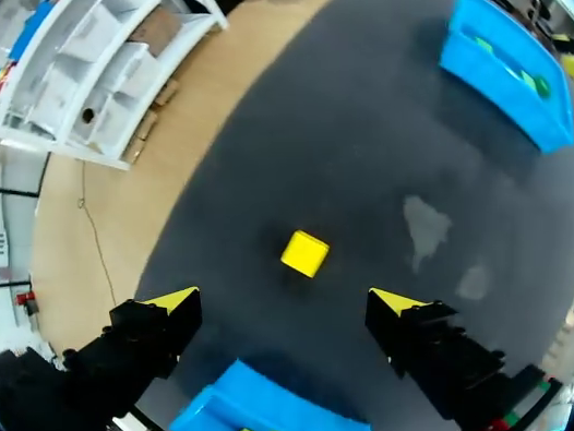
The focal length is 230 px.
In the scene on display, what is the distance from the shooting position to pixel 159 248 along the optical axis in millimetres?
263

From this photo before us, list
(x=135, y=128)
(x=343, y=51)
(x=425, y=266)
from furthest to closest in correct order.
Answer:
1. (x=135, y=128)
2. (x=343, y=51)
3. (x=425, y=266)

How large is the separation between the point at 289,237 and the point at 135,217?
130.0cm

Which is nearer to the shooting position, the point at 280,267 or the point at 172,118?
the point at 280,267

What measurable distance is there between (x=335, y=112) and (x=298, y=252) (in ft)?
0.503

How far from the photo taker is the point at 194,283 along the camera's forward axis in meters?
0.252

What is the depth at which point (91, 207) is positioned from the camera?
4.098 feet

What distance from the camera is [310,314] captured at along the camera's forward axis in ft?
0.745

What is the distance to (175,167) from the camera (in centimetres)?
112.7

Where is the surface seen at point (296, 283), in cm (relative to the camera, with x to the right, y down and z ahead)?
(1.0, 7.0, 23.1)

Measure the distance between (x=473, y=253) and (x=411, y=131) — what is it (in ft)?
0.510

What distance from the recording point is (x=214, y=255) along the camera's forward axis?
248mm

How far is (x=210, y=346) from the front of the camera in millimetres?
247

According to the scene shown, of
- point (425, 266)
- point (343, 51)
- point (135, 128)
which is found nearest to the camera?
point (425, 266)

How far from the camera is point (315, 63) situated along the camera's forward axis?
0.236 meters

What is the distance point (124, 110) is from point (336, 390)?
56.45 inches

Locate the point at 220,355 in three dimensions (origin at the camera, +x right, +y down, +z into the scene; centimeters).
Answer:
(-8.2, 17.8, 24.4)

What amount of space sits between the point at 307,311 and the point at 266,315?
0.147 ft

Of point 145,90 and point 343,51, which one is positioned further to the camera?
point 145,90

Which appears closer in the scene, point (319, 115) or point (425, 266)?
point (425, 266)

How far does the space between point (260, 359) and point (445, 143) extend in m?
0.330

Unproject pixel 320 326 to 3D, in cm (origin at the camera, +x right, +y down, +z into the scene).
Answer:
(3.6, 12.0, 22.5)

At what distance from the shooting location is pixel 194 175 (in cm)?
25.8
